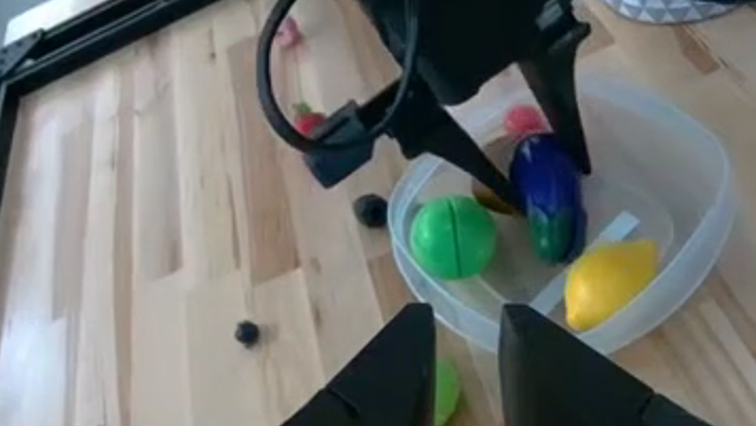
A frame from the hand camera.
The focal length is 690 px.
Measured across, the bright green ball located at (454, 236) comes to 1.9 in.
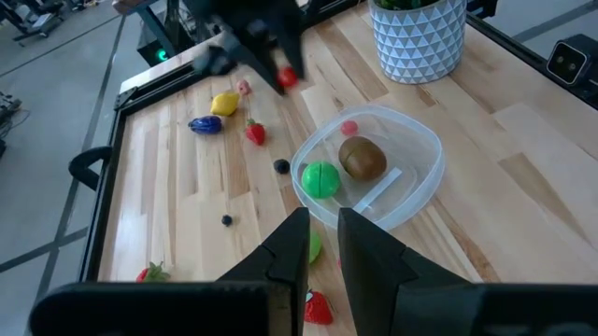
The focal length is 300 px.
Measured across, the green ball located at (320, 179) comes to 2.0 in.
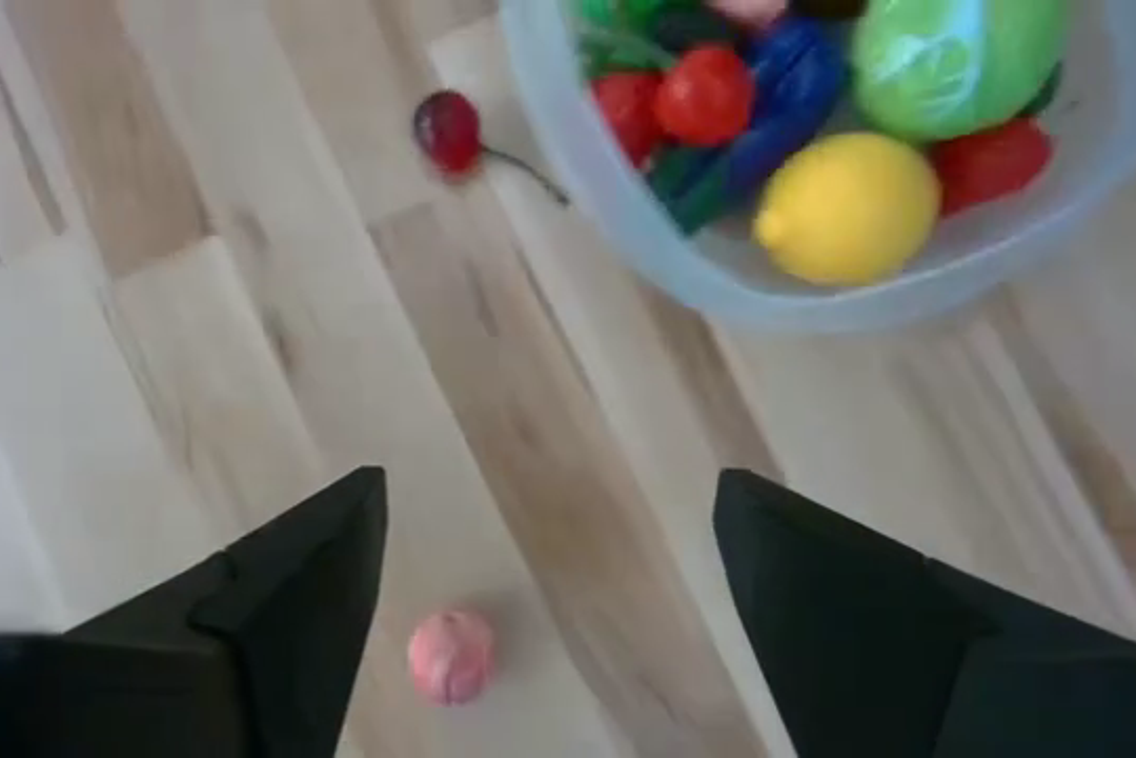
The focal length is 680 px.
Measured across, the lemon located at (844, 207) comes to 1.8 in.
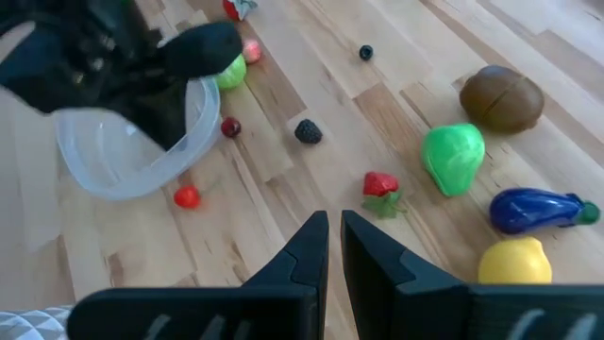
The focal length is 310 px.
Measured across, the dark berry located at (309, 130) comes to 1.1 in.
